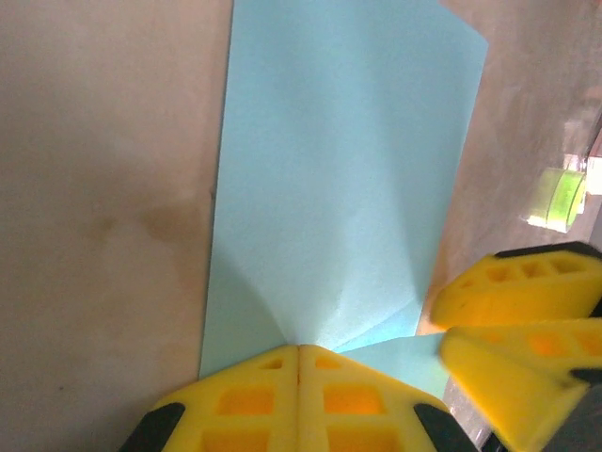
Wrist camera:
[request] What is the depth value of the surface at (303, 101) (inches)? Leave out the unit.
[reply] 2.9
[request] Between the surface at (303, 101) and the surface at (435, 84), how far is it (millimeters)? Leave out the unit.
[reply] 55
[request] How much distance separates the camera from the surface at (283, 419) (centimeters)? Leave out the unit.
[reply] 6.0
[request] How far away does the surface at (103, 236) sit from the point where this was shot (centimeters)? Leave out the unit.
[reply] 5.3
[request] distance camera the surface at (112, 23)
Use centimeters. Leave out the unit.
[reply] 4.7
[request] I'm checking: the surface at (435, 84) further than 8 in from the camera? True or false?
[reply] false
